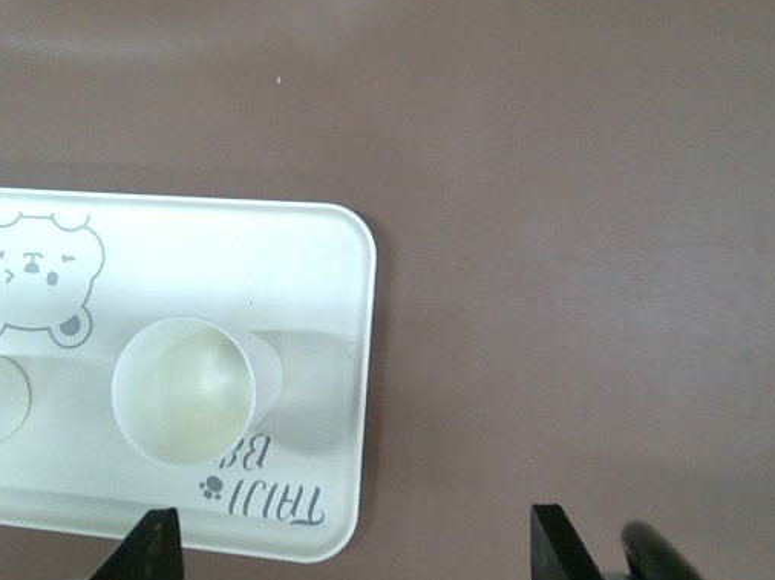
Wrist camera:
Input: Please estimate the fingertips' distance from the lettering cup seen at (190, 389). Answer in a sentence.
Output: The gap from the gripper tips to the lettering cup seen at (190, 389) is around 246 mm.
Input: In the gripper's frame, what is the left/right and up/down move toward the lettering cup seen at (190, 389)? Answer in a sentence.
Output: The in-plane displacement from the gripper axis to the lettering cup seen at (190, 389) amounts to 118 mm to the left and 23 mm down.
